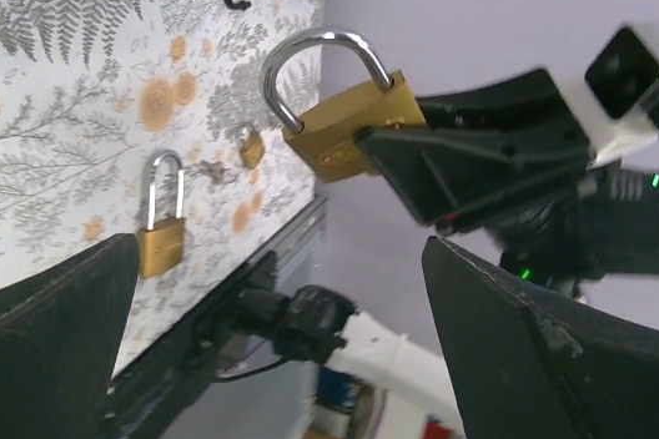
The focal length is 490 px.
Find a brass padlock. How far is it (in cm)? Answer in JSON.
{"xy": [321, 134], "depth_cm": 24.3}
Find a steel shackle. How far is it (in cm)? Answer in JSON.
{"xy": [315, 36], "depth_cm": 20.5}
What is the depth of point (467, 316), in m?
0.114
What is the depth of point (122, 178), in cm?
40.4
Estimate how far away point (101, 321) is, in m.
0.121
